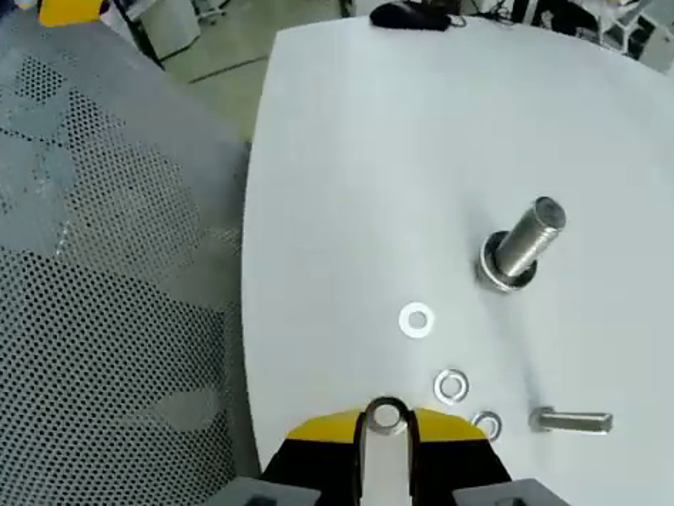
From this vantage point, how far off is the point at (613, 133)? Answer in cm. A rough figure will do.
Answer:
21
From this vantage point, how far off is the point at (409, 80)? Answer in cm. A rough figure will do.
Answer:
26
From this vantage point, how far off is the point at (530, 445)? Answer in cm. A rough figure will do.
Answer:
12
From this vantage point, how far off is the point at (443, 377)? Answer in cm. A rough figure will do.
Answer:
14
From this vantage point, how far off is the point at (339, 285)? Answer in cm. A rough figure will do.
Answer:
18
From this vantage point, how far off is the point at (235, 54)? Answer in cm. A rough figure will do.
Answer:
205
